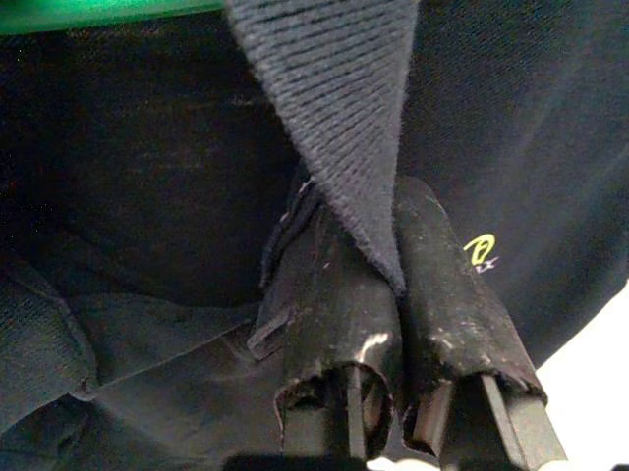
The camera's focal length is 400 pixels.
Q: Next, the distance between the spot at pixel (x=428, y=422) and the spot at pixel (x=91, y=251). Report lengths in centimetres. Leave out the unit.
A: 12.2
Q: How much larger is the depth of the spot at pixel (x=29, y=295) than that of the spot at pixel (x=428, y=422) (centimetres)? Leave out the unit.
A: 6.3
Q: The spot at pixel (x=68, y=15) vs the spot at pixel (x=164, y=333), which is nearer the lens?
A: spot at pixel (x=68, y=15)
